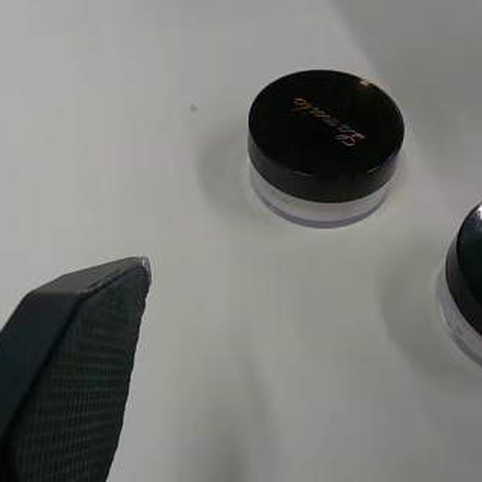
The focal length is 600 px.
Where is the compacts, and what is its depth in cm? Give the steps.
Pixel: (328, 129)
Edge pixels: (326, 70), (326, 226)
Size in pixels = 226 − 70 = 156 px
Real size ≈ 5.6 cm
Depth = focal length × real size / size in pixels = 600 × 5.6 / 156 = 21.5 cm
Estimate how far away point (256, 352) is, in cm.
17.5
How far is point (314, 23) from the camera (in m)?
0.276
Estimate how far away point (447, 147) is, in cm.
23.0
